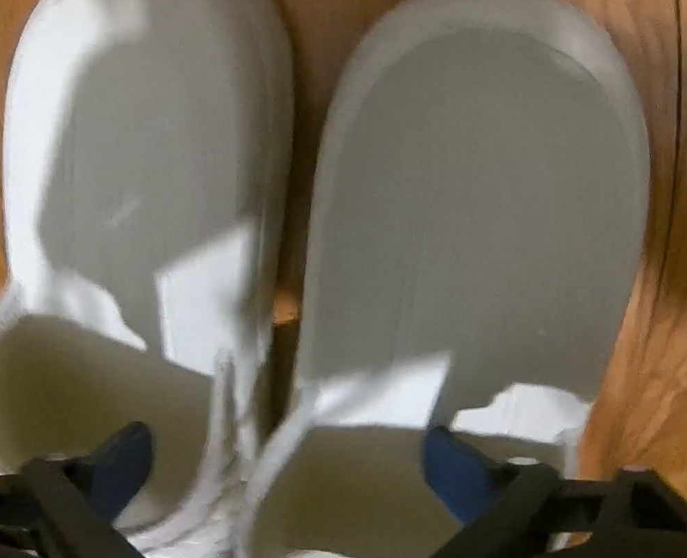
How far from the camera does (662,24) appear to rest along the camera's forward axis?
0.12 m

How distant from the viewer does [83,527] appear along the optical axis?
0.205ft

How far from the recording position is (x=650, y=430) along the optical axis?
0.19m

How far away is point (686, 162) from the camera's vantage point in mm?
138

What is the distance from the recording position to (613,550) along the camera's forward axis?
0.185 ft

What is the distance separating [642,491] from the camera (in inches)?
2.92

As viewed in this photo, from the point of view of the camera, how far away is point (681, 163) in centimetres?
13.9
